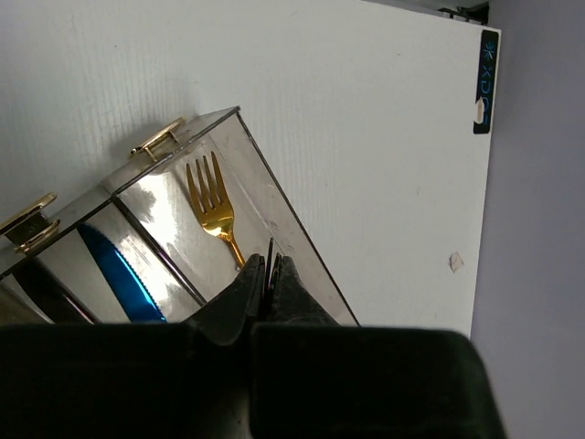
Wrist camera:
Looking through the camera, the spot at pixel 505,132 is about 41.9 cm away.
Seen from the camera, the spot at pixel 356,202 lies at a depth of 33.6 cm.
The spot at pixel 340,192 lies at roughly 32.3 cm from the camera.
The spot at pixel 314,144 appears at a camera distance of 29.9 cm.
The estimated depth of the spot at pixel 89,273 from the camera is 22.6 cm.
